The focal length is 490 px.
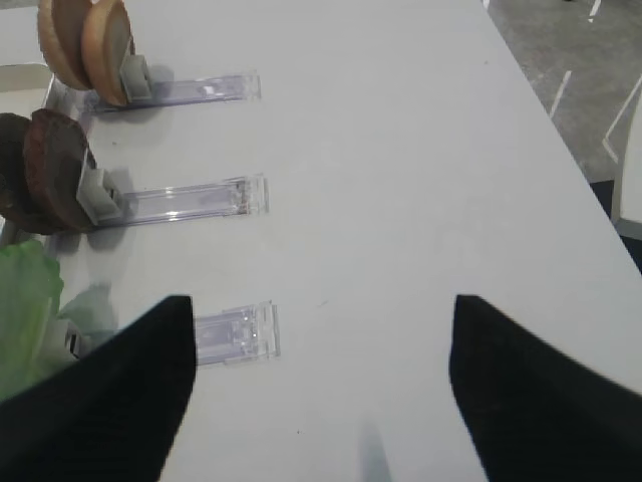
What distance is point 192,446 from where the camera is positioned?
11.20 inches

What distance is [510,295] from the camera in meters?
0.35

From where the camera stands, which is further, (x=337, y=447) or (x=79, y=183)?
(x=79, y=183)

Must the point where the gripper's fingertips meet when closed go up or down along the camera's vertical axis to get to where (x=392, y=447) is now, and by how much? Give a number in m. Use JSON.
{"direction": "down", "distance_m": 0.103}

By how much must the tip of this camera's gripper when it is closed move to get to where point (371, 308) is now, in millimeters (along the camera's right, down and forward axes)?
(33, 32, 214)

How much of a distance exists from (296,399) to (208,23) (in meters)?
0.44

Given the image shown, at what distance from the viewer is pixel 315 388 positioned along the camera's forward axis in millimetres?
304

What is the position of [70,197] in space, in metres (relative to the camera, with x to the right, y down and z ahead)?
(-0.170, -0.019, 0.332)

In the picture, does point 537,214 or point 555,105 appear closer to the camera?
point 537,214

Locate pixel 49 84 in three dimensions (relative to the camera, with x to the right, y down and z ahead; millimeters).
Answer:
(-257, -132, 463)

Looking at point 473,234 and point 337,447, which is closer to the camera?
point 337,447

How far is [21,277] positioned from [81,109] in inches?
9.49

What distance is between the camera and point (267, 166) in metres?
0.42

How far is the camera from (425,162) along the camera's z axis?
42.8 centimetres

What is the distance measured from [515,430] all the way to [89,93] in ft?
1.60

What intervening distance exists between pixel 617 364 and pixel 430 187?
181 millimetres

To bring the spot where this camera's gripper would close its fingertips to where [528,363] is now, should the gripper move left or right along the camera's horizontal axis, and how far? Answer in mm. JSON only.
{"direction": "right", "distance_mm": 36}

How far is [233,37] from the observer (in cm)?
54.2

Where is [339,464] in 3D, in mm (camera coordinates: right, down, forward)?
(9, 136, 281)

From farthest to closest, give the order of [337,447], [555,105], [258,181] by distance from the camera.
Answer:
[555,105] → [258,181] → [337,447]

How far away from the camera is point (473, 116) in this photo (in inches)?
18.30

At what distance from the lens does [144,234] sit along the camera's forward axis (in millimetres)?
374

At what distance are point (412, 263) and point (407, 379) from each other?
0.09 meters

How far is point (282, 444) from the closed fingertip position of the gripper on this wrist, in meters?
0.19

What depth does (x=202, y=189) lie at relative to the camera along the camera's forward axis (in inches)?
15.87

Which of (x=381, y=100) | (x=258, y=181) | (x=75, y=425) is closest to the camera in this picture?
(x=75, y=425)

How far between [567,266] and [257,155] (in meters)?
0.26
